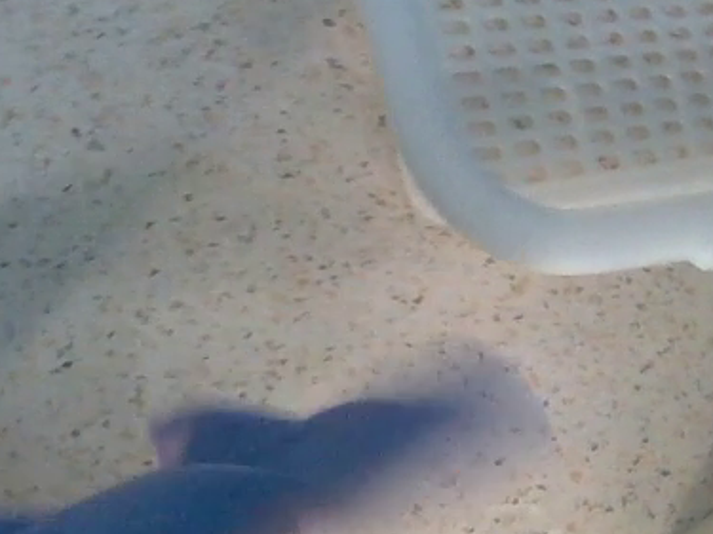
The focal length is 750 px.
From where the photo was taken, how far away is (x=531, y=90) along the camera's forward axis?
27.4 cm

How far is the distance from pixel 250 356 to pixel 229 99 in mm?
86

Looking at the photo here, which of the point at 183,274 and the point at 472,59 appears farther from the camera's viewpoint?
the point at 472,59

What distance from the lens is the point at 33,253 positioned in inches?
9.01

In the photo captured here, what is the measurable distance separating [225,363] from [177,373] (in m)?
0.015

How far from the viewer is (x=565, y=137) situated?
0.273 m

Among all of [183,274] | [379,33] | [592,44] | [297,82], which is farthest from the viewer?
[592,44]

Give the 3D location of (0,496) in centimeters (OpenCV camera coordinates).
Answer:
(-10.1, 6.5, 21.1)

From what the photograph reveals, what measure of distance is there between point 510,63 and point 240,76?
97mm

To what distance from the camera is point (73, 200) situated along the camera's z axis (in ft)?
0.772

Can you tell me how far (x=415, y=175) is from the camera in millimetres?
148

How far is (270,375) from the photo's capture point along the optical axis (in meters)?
0.235

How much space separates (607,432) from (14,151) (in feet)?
0.705

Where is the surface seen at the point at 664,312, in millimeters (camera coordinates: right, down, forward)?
(115, 17, 271)

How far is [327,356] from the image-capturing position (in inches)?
9.47

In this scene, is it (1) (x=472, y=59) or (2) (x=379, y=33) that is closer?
(2) (x=379, y=33)

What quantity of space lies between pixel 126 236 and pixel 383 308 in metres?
0.084

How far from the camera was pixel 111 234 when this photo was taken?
0.771 feet

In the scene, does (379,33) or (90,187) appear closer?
(379,33)

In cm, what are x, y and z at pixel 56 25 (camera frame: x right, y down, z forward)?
(-9.5, -7.6, 24.7)

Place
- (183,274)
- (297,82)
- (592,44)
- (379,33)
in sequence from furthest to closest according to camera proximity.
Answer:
(592,44) > (297,82) > (183,274) > (379,33)

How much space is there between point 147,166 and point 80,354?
6.2 centimetres

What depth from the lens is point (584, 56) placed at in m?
0.283
